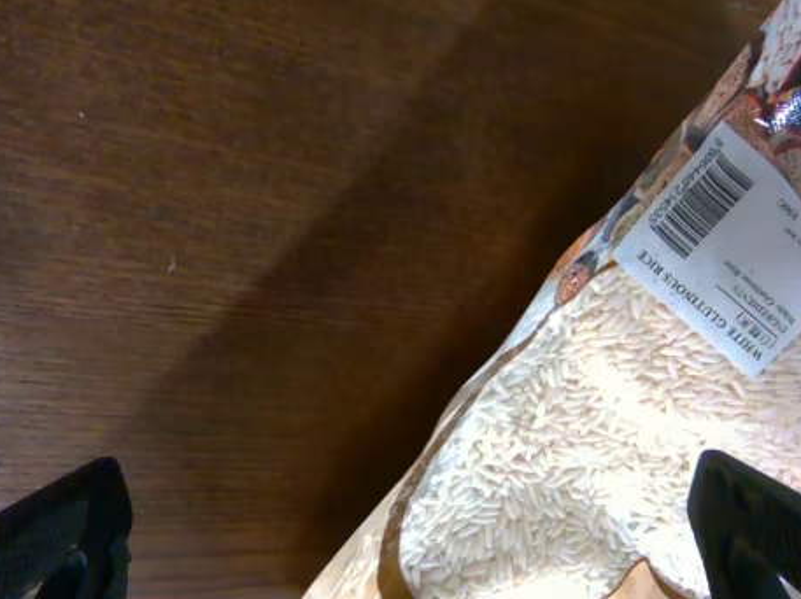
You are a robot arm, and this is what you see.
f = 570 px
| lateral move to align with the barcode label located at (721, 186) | Right: 7.0 centimeters |
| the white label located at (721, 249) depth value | 13.1 centimeters |
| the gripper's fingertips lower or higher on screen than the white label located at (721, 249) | Lower |
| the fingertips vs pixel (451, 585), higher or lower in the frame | Higher |
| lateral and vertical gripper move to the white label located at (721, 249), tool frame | Right: 7.2 centimeters / up: 2.2 centimeters |
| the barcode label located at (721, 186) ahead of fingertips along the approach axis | 5.3 centimeters |
